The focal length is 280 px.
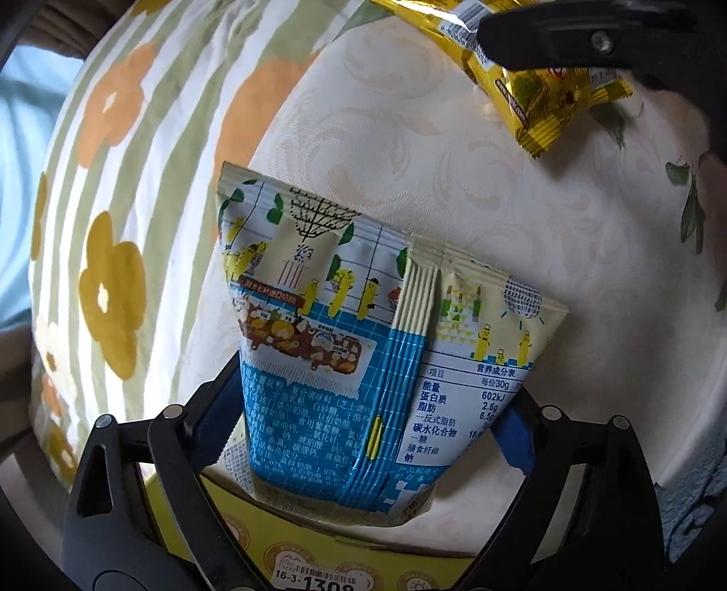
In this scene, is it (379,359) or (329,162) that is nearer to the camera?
(379,359)

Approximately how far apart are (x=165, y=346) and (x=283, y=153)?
14.34 inches

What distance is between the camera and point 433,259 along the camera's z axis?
0.246 ft

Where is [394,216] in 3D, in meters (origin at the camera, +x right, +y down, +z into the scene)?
(0.012, -0.025, 0.108)

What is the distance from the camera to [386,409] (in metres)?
0.064

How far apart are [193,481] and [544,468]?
8.3cm

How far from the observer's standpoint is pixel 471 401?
2.65 inches

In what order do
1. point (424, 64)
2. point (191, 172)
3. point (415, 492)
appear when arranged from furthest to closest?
point (191, 172)
point (424, 64)
point (415, 492)

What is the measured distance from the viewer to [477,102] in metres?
0.099

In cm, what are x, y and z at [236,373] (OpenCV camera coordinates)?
(-4.3, 3.2, 8.5)

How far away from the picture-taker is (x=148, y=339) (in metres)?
0.333

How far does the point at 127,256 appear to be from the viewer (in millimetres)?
329

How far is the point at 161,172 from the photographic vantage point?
1.006ft

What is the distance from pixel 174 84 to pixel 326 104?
1.393 feet

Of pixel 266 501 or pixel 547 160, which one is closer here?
pixel 266 501

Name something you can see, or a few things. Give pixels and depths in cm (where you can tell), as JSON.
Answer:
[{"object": "yellow-green cardboard box", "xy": [318, 564]}, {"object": "round cream table", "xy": [455, 173], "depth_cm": 10.4}]

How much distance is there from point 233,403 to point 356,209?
8.6cm

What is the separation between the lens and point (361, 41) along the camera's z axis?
9.9 centimetres
